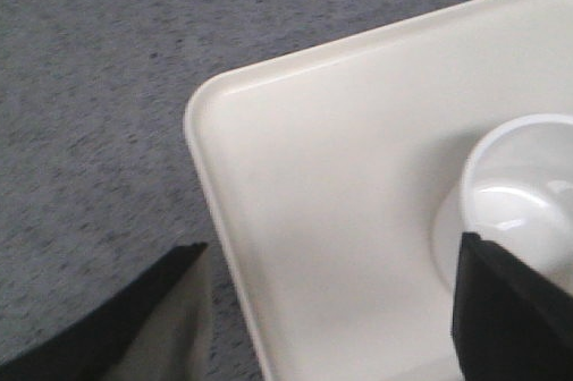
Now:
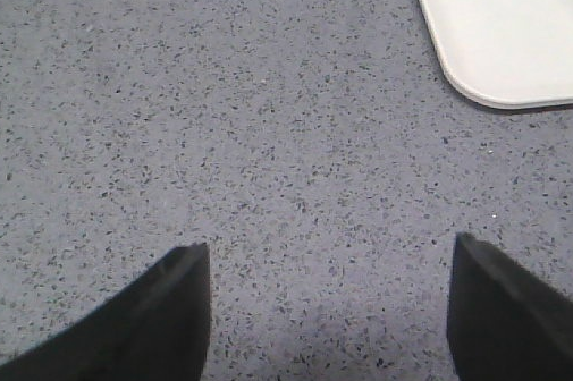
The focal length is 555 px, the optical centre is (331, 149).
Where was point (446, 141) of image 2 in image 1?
out of view
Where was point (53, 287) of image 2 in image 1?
out of view
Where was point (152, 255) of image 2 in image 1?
out of view
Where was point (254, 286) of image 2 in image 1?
out of view
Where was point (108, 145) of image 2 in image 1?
out of view
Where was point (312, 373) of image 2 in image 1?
out of view
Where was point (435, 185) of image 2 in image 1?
out of view
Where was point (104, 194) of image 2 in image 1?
out of view
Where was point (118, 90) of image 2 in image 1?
out of view
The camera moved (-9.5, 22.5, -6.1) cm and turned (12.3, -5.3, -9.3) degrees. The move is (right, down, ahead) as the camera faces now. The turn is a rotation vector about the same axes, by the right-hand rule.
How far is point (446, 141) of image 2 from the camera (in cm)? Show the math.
Match in image 1: out of view, so can't triangulate
Estimated depth ≈ 29.6 cm
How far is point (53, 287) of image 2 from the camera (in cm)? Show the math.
Match in image 1: out of view, so can't triangulate
Estimated depth ≈ 24.4 cm
